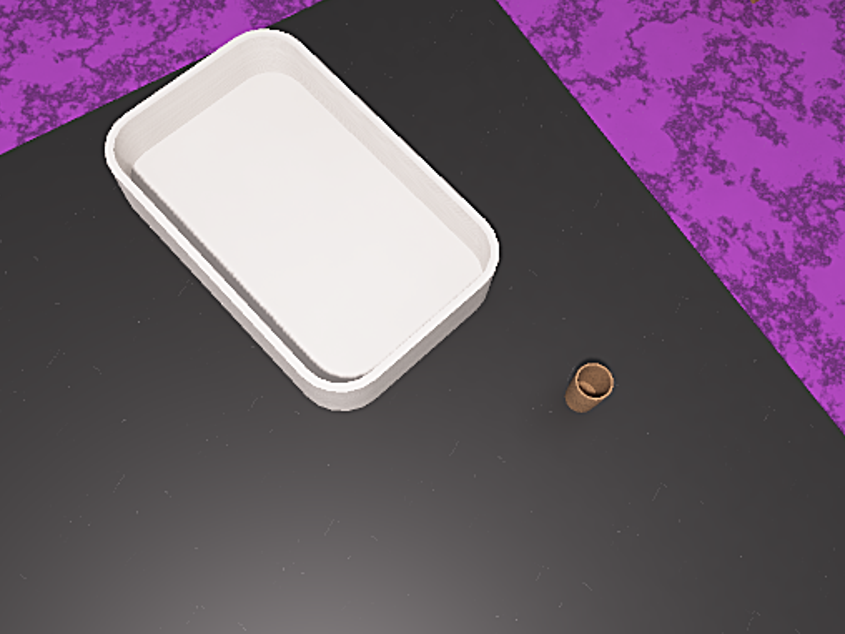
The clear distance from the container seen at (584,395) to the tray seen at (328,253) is 128 millimetres.
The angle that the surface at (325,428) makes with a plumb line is 90°.
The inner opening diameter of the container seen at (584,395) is 34 millimetres.
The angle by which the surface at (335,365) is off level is 0°.
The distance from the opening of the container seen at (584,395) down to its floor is 53 millimetres.
